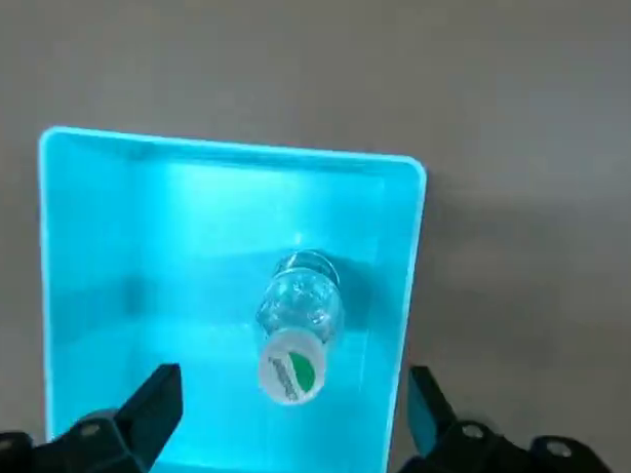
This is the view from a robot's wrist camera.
**Question:** Could you check which is nearer to the camera, pixel (169, 267) or pixel (74, 143)?
**Answer:** pixel (74, 143)

**Question:** Tell me how far into the scene pixel (347, 334) sits, measured from the camera. Report lengths in inches. No need to be exact.
**Answer:** ~14 in

**Question:** Please tell me the depth of pixel (121, 402) as seen from the camera. Report lengths in inches. No need to be exact.
**Answer:** ~14 in

